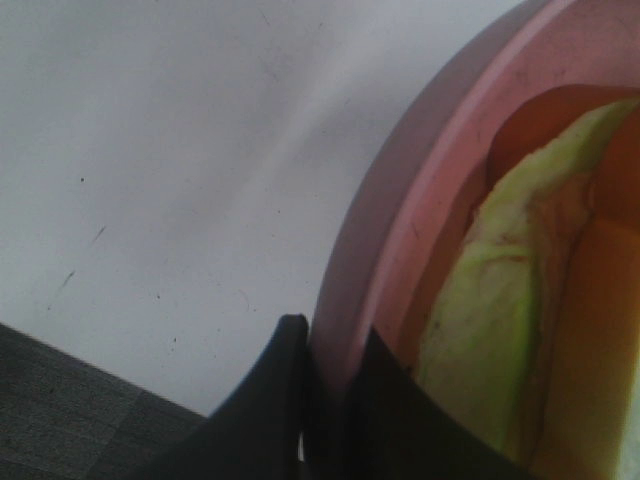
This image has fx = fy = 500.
Given the spot at (14, 120) and the spot at (604, 234), return the one closer to the camera.
a: the spot at (604, 234)
b: the spot at (14, 120)
a
Please report the distance between the lens and the spot at (362, 175).
a: 65 centimetres
b: 139 centimetres
c: 14 centimetres
d: 30 centimetres
d
Is the spot at (511, 322) at a shallower depth than the spot at (30, 330)?
a: Yes
b: No
a
